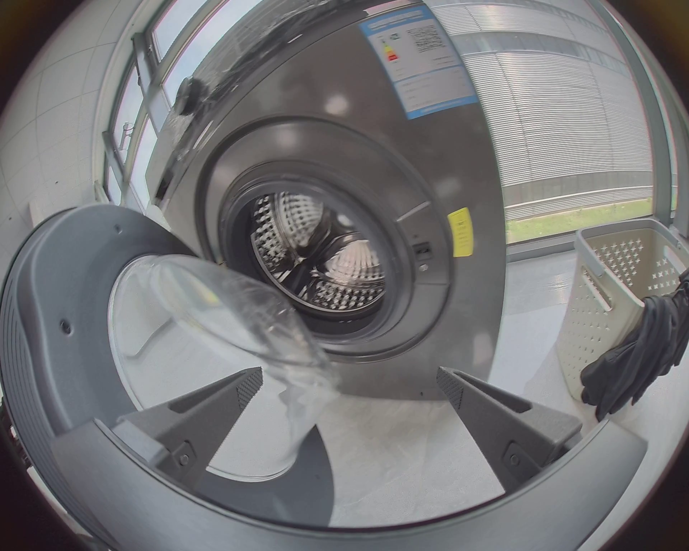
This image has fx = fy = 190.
the spot at (x=464, y=328) observed depth (cm) ... 24.5
sensor-to-spot at (x=399, y=196) distance (cm) ... 17.7
depth of the spot at (x=423, y=199) (cm) ... 17.0
the spot at (x=325, y=143) camera distance (cm) ... 16.4
